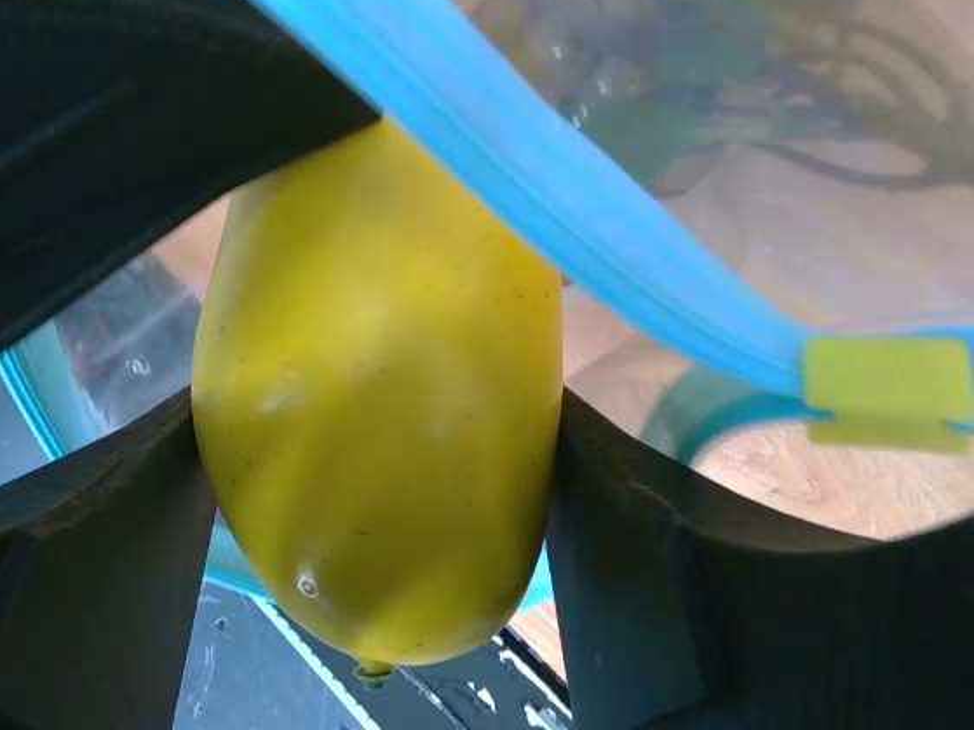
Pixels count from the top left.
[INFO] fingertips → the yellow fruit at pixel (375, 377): 0.050 metres
